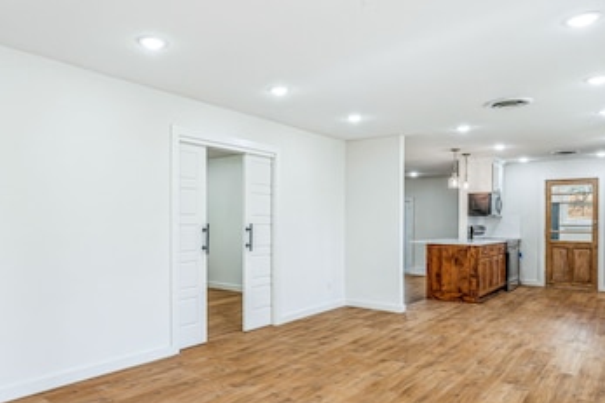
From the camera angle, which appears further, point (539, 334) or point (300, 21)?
point (539, 334)

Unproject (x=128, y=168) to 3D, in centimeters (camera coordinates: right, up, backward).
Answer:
(-152, 28, -400)

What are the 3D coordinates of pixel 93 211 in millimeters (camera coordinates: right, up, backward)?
(-1703, -85, -3683)

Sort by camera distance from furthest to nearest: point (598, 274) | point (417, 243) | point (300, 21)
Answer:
point (417, 243), point (598, 274), point (300, 21)

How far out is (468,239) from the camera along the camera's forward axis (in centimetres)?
918

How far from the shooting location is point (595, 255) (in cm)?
941

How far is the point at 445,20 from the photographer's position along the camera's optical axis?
307 cm

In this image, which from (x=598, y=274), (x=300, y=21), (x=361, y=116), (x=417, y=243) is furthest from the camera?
(x=417, y=243)

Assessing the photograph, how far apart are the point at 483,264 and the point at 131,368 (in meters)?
6.04

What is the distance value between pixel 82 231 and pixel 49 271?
407 millimetres

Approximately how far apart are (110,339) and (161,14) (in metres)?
2.56

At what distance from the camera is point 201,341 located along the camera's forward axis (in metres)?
4.82

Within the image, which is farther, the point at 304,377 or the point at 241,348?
the point at 241,348

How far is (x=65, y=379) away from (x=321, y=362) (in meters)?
2.20

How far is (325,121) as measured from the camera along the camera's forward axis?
19.4 feet

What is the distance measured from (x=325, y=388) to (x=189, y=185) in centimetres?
231

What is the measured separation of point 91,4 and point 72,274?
6.49 ft

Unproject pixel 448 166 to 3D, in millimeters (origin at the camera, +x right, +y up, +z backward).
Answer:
(2958, 690, -10651)

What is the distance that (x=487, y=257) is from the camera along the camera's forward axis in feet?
27.2

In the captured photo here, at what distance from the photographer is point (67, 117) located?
3544 millimetres

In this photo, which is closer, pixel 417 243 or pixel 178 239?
pixel 178 239

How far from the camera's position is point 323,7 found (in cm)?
283

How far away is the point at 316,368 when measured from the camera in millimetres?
4139
